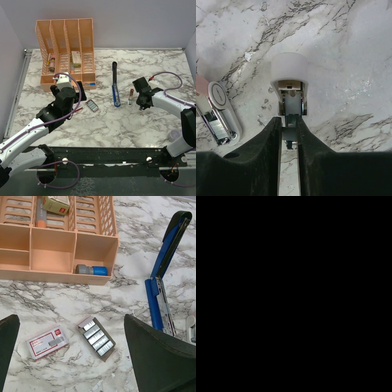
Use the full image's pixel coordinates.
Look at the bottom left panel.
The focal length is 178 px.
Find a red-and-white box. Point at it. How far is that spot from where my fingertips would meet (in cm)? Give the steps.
Where the fingertips would meet: pixel (71, 318), depth ≈ 14.9 cm
Red-and-white box: pixel (47, 341), depth ≈ 31.6 cm
Forward = object depth - fingertip depth = 31.6 - 14.9 = 16.7 cm
Right of the fingertips ≈ -5.1 cm
Down from the fingertips ≈ 6.3 cm
Total distance = √(forward² + right² + down²) = √(16.7² + (-5.1)² + 6.3²) = 18.6 cm
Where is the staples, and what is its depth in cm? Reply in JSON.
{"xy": [96, 337], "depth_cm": 34.4}
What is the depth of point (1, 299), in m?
0.340
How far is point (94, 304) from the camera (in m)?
0.376
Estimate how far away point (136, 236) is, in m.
0.468
